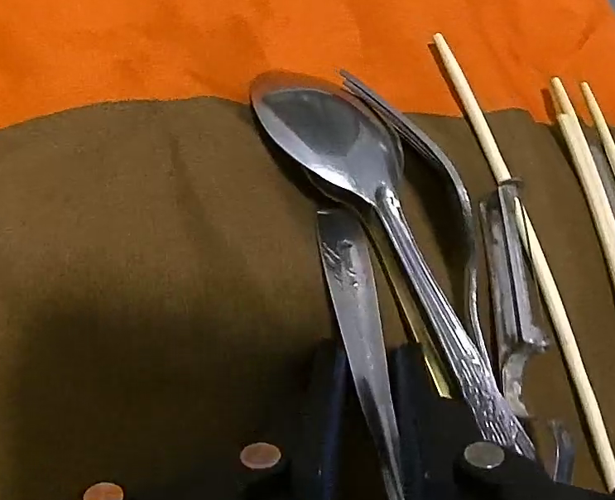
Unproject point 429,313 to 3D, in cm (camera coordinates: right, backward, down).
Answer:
(3.1, -12.8, 1.6)

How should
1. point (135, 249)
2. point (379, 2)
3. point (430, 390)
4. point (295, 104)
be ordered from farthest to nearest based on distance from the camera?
1. point (379, 2)
2. point (295, 104)
3. point (135, 249)
4. point (430, 390)

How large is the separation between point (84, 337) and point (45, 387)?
0.02 m

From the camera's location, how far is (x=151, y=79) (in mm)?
137

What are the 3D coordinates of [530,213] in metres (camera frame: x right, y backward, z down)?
(0.074, -0.158, -0.012)

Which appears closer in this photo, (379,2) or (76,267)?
(76,267)

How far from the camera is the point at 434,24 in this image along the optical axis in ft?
0.59

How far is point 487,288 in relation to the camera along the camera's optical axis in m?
0.14

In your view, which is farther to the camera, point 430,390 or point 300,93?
point 300,93

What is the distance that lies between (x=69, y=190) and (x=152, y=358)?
4.8 cm

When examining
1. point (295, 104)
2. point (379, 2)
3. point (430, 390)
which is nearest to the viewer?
point (430, 390)

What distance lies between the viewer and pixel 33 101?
12.5 cm

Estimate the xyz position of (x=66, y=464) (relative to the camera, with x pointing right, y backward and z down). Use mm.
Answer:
(-56, -100, 49)

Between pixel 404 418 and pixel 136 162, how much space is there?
91mm

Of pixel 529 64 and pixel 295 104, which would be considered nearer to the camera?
pixel 295 104

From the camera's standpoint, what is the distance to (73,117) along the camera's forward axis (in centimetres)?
12.7

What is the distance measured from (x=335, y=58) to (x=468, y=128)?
2.03 inches

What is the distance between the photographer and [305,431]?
87 mm

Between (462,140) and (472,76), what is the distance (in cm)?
3.2

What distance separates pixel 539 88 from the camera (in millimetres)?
191

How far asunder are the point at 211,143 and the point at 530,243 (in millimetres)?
102

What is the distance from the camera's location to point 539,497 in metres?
0.07

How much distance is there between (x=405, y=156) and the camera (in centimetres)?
14.9
